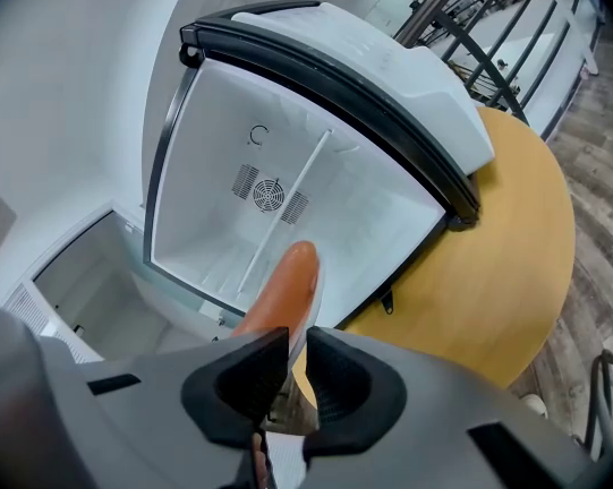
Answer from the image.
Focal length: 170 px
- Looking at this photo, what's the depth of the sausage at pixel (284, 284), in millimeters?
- around 129 millimeters
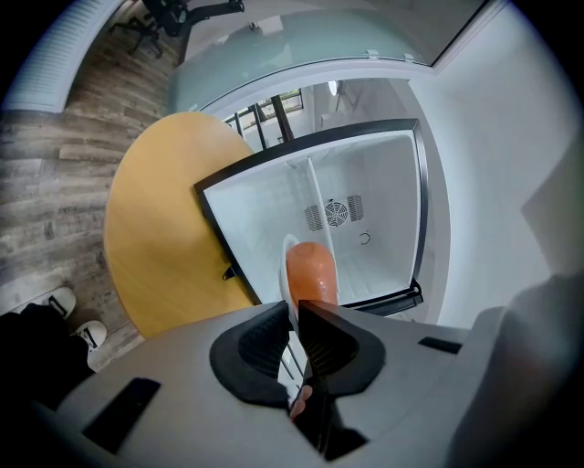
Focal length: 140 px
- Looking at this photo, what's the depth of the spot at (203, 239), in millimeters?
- around 278 millimeters
